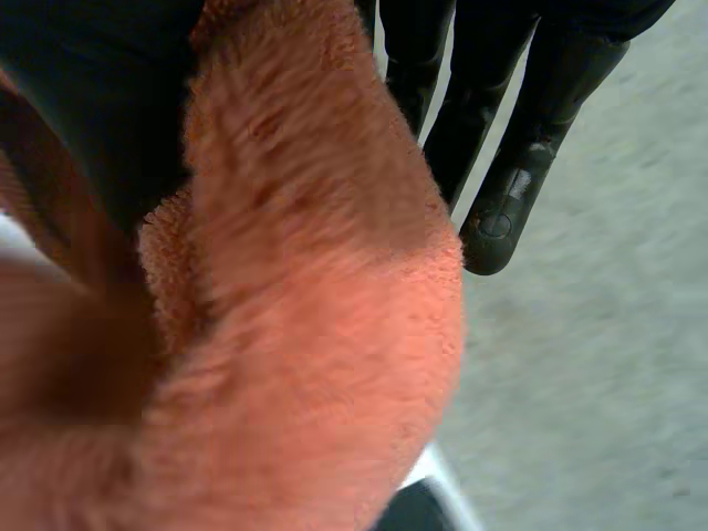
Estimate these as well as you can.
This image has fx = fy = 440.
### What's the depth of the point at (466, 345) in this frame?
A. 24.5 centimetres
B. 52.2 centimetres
B

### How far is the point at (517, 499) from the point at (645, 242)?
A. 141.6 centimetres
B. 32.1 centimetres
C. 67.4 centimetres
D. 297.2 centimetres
B

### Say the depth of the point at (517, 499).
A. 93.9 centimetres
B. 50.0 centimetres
B

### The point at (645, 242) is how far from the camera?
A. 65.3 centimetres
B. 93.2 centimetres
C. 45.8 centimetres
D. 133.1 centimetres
C

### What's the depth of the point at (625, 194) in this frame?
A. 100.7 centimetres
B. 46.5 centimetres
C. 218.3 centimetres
B

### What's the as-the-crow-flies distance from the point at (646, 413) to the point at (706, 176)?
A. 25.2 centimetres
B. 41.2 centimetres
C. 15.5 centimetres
A

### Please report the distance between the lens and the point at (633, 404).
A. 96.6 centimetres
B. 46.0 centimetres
B

